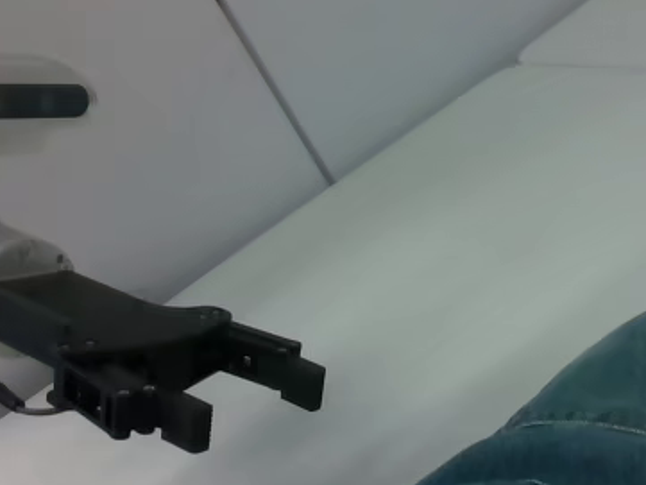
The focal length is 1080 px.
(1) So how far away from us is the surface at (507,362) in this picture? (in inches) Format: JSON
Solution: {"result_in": 22.0}
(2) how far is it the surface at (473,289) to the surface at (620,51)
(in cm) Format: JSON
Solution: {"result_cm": 32.2}
